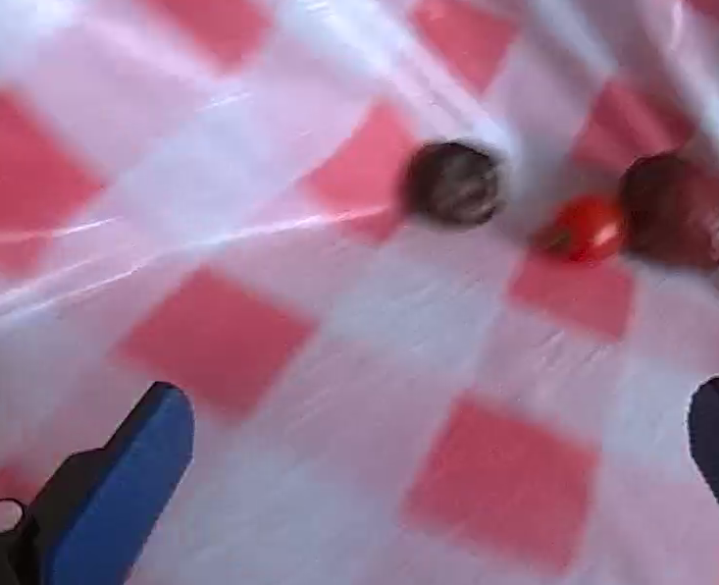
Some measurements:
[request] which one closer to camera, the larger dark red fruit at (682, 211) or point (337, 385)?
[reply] Point (337, 385), it seems.
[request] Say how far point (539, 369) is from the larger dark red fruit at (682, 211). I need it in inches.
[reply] It's about 4.1 in.
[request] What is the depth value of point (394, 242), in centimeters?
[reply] Roughly 26.8 cm.
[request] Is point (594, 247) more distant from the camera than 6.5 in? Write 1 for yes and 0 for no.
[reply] 1
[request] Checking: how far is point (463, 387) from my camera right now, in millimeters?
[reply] Roughly 216 mm.
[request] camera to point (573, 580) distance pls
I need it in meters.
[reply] The depth is 0.165 m.
